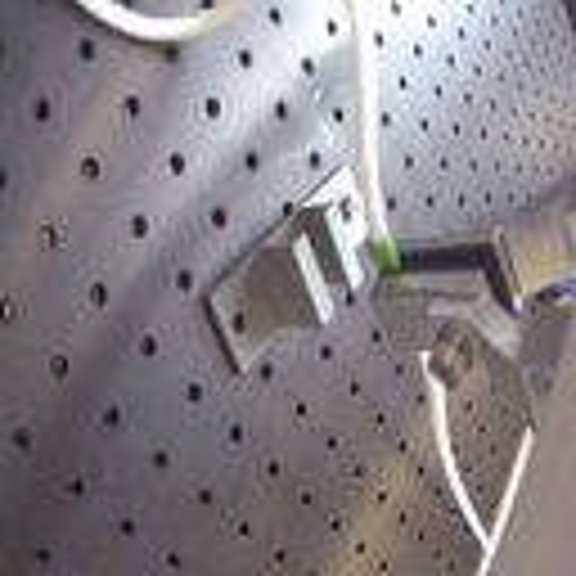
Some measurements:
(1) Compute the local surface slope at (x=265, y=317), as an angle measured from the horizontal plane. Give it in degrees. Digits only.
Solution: 1
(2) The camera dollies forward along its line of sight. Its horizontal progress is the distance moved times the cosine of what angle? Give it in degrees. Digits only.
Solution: 54
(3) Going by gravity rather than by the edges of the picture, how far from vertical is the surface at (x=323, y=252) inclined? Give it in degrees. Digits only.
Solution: 7
